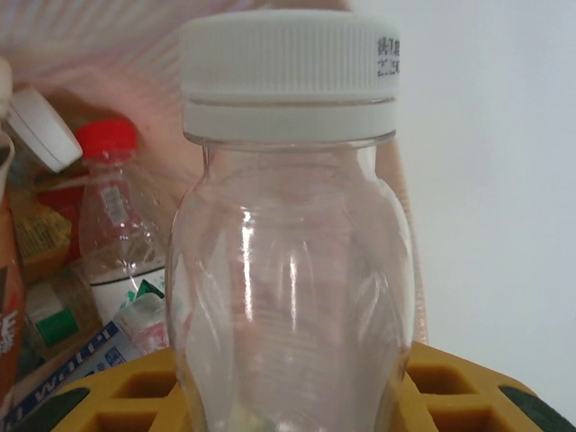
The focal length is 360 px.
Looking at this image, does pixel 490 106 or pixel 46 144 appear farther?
pixel 490 106

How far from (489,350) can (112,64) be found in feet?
1.55

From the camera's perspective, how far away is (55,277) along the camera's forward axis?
0.22 meters

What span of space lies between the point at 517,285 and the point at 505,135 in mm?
172

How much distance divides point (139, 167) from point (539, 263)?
1.234 ft

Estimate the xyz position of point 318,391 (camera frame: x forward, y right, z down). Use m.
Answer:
(0.053, 0.005, 0.026)

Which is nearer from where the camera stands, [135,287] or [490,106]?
[135,287]

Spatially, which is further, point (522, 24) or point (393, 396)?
point (522, 24)

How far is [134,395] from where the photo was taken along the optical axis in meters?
0.07

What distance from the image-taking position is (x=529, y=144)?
295 mm

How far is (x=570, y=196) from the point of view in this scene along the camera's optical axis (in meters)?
0.30

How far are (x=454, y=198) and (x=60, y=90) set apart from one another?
34.6cm

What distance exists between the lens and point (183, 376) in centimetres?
6.7

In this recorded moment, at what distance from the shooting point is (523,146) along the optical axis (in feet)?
0.98

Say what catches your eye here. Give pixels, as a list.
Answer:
- clear white-capped bottle (288, 270)

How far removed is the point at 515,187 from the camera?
1.055 feet

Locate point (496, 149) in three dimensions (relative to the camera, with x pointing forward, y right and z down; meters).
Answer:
(0.313, 0.189, -0.059)

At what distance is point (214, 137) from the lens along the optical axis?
2.31 inches
